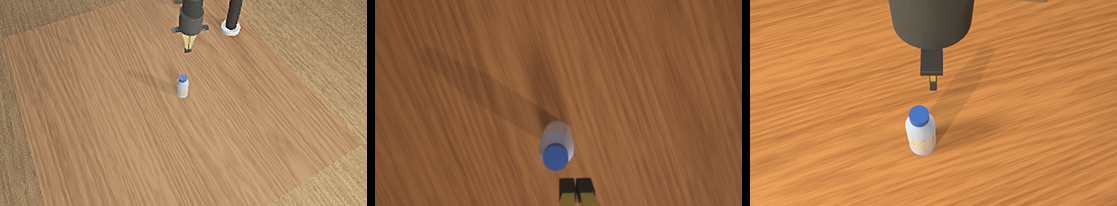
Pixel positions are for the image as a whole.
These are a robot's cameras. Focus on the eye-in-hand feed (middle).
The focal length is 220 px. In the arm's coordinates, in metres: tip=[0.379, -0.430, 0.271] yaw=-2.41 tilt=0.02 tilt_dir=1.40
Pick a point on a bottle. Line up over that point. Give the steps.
Bottle: at (556, 145)
Going straight down, the gripper lands at: (566, 120)
Offset right in the picture ≈ -0.014 m
Offset up in the picture ≈ -0.009 m
Picture right, in the arm's axes = (cos(yaw), sin(yaw)) = (cos(-2.41), sin(-2.41)) = (-0.744, -0.668)
Picture up, in the arm's axes = (-sin(yaw), cos(yaw)) = (0.668, -0.744)
Move = offset right × picture right + offset up × picture up = -0.014 × (-0.744, -0.668) + (-0.009) × (0.668, -0.744) = (0.004, 0.016) m
Goal = tip + move = (0.379, -0.430) + (0.004, 0.016) = (0.383, -0.414) m
Distance to move = √(0.004² + 0.016²) = 0.016 m
Lined up before moving (within 0.02 m)? 0.016 < 0.02, so yes
